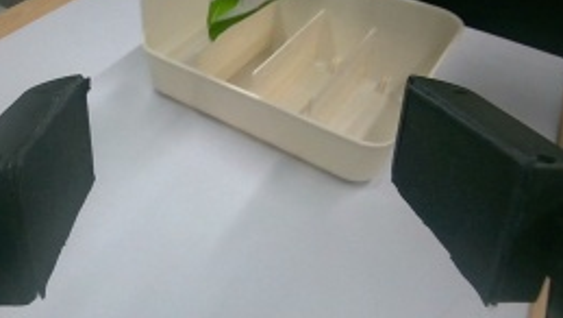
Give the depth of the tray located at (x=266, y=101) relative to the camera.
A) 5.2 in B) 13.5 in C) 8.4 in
B)
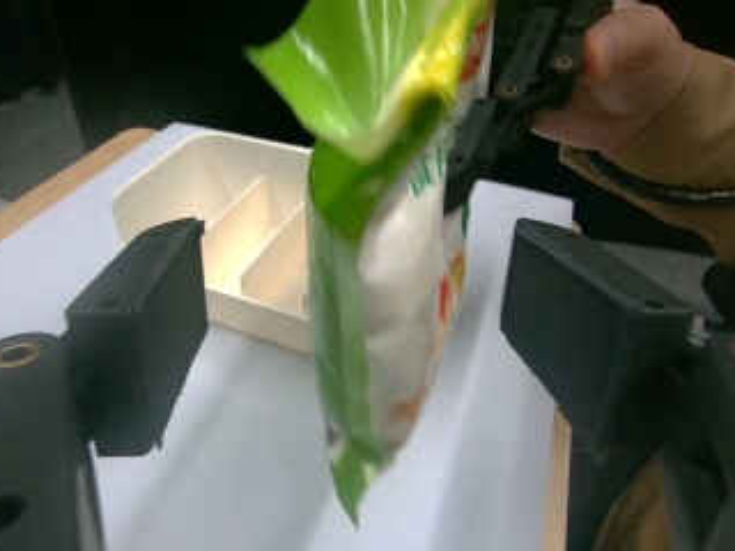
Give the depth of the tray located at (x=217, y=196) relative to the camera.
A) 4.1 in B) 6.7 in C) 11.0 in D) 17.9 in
D)
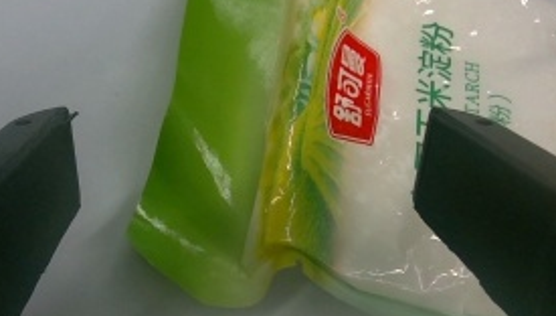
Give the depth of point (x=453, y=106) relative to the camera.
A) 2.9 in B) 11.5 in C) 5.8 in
C)
